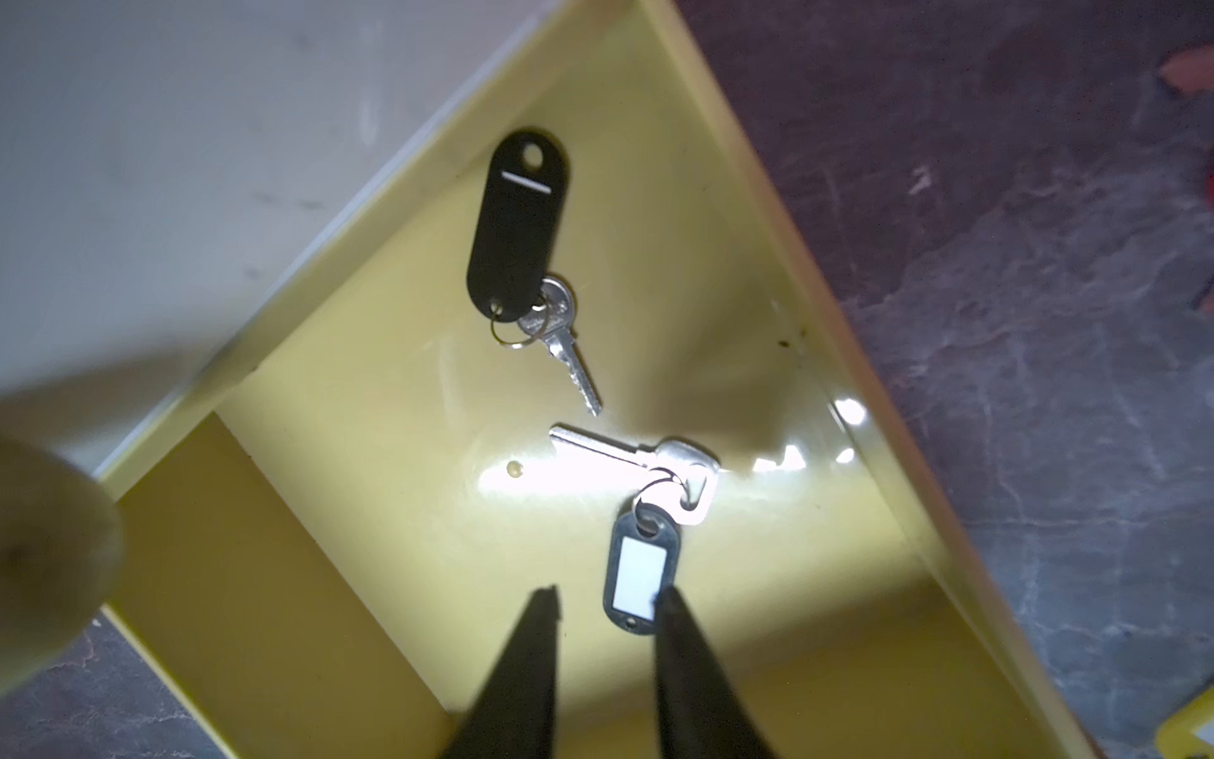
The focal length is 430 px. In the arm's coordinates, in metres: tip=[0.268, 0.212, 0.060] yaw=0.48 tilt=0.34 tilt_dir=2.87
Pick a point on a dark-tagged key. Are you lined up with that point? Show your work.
Dark-tagged key: pixel (528, 175)
Where the gripper would land: (639, 498)
Error right in the picture ≈ -0.031 m
Error up in the picture ≈ 0.092 m
Picture right, in the arm's axes = (cos(yaw), sin(yaw)) = (cos(0.48), sin(0.48)) = (0.887, 0.462)
Picture up, in the arm's axes = (-sin(yaw), cos(yaw)) = (-0.462, 0.887)
Move = error right · picture right + error up · picture up = -0.031 · (0.887, 0.462) + 0.092 · (-0.462, 0.887) = (-0.070, 0.067) m
Target = tip + move = (0.268, 0.212) + (-0.070, 0.067) = (0.198, 0.279) m
Length of the move = √((-0.070)² + 0.067²) = 0.097 m
Lined up (within 0.02 m)? 0.097 ≥ 0.02, so no
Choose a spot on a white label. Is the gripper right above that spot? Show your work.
White label: pixel (642, 560)
Where the gripper would land: (639, 498)
Error right in the picture ≈ 0.001 m
Error up in the picture ≈ -0.022 m
Picture right, in the arm's axes = (cos(yaw), sin(yaw)) = (cos(0.48), sin(0.48)) = (0.887, 0.462)
Picture up, in the arm's axes = (-sin(yaw), cos(yaw)) = (-0.462, 0.887)
Move = error right · picture right + error up · picture up = 0.001 · (0.887, 0.462) + (-0.022) · (-0.462, 0.887) = (0.011, -0.019) m
Target = tip + move = (0.268, 0.212) + (0.011, -0.019) = (0.279, 0.193) m
Length of the move = √(0.011² + (-0.019)²) = 0.022 m
Lined up (within 0.02 m)? 0.022 ≥ 0.02, so no
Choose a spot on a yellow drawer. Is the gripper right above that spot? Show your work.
Yellow drawer: pixel (356, 515)
Where the gripper would land: (639, 498)
Error right in the picture ≈ -0.110 m
Error up in the picture ≈ -0.019 m
Picture right, in the arm's axes = (cos(yaw), sin(yaw)) = (cos(0.48), sin(0.48)) = (0.887, 0.462)
Picture up, in the arm's axes = (-sin(yaw), cos(yaw)) = (-0.462, 0.887)
Move = error right · picture right + error up · picture up = -0.110 · (0.887, 0.462) + (-0.019) · (-0.462, 0.887) = (-0.089, -0.068) m
Target = tip + move = (0.268, 0.212) + (-0.089, -0.068) = (0.179, 0.144) m
Length of the move = √((-0.089)² + (-0.068)²) = 0.112 m
Lined up (within 0.02 m)? 0.112 ≥ 0.02, so no
